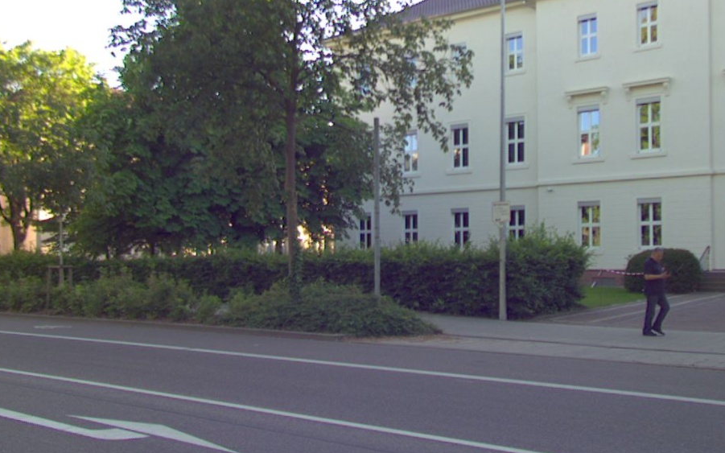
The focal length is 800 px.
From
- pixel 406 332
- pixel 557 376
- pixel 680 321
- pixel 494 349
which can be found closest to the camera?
pixel 557 376

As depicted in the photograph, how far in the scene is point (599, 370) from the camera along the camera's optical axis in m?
11.0

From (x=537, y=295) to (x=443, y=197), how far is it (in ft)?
67.1

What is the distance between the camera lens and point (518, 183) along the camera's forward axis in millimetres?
37649

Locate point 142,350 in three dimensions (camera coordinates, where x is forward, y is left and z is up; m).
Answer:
(13.30, 3.68, -2.01)

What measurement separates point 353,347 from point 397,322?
6.93 ft

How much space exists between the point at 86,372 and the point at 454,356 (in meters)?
5.62

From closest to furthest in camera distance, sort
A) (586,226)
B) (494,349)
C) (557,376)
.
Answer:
1. (557,376)
2. (494,349)
3. (586,226)

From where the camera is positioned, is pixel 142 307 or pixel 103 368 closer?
pixel 103 368

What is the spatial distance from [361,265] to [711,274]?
577 inches

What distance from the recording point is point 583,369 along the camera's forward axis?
11.0 metres

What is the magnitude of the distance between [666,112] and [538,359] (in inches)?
933

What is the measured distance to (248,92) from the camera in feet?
54.3

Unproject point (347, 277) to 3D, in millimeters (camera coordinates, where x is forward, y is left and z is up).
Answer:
(22919, 453, -1428)

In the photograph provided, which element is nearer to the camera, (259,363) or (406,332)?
(259,363)

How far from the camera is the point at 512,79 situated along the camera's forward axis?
3798cm

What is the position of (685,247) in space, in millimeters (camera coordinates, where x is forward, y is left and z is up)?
(32349, -12851, -815)

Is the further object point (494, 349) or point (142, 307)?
point (142, 307)

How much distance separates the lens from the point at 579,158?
1396 inches

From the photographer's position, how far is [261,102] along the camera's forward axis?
52.6 feet

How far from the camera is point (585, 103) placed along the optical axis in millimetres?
35204

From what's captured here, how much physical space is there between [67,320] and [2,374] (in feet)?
35.7

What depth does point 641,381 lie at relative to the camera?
32.3 ft
